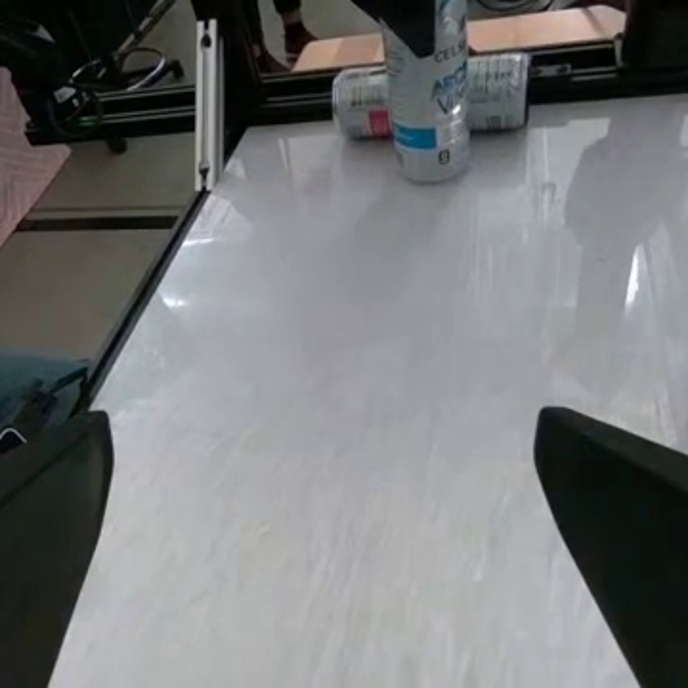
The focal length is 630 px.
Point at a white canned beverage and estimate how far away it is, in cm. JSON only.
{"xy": [427, 69], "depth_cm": 42.9}
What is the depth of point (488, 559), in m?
0.285
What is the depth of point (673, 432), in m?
0.304
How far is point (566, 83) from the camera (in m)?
0.513
